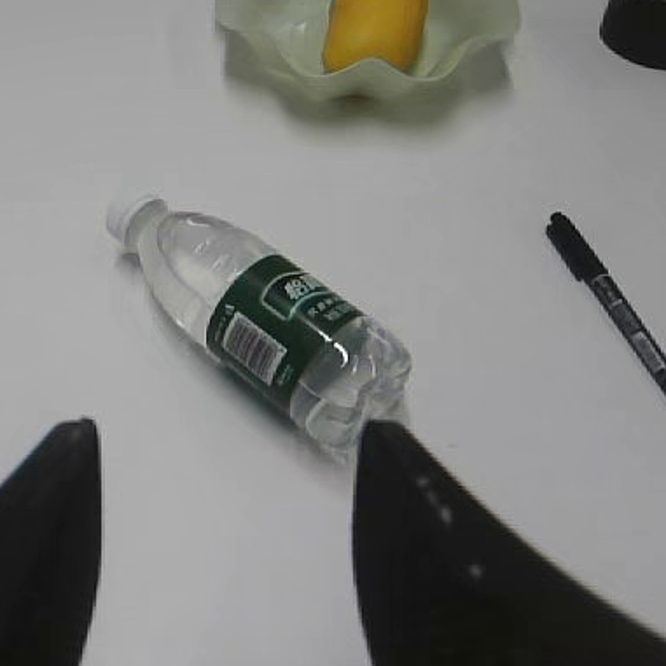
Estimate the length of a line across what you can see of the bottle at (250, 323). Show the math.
True size ≈ 5.8 cm
Edge pixels: (219, 362), (297, 266)
Size in the image = √((297 − 219)² + (362 − 266)²) = 124 px
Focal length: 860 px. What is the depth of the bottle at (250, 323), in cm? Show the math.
Distance from the camera = focal length × true size ÷ size in the image = 860 × 5.8 ÷ 124 = 40.2 cm
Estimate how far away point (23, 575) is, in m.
0.081
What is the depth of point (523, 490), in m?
0.379
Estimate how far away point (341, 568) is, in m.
0.356
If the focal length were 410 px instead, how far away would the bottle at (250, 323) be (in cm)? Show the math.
Distance from the camera = focal length × true size ÷ size in the image = 410 × 5.8 ÷ 124 = 19.2 cm
